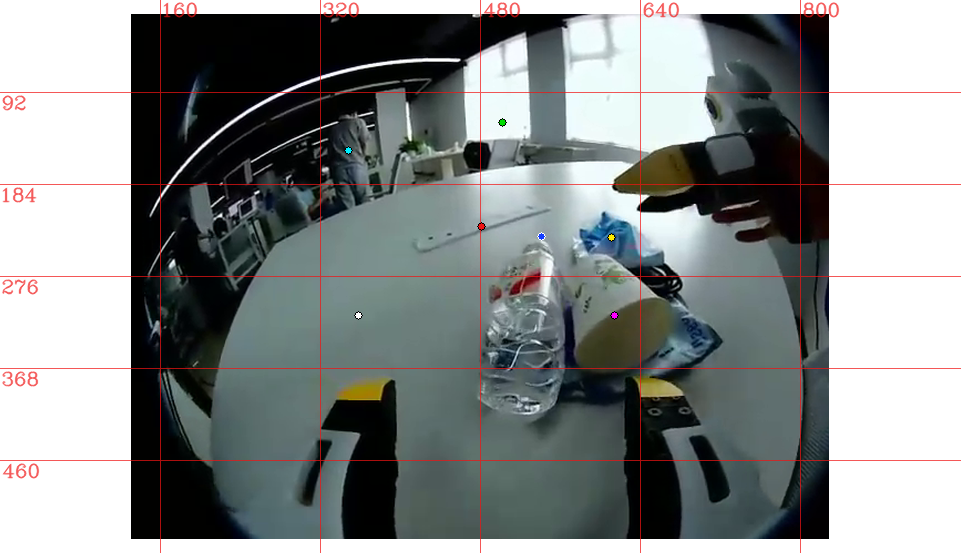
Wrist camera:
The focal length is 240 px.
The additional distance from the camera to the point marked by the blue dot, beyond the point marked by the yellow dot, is 145mm.
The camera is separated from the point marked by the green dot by 3193mm.
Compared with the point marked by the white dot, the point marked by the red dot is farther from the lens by 173mm.
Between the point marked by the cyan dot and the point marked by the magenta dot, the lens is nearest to the point marked by the magenta dot.
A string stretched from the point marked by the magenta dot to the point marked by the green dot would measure 3968mm.
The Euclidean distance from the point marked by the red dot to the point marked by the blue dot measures 115mm.
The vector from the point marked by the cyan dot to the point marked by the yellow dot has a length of 2562mm.
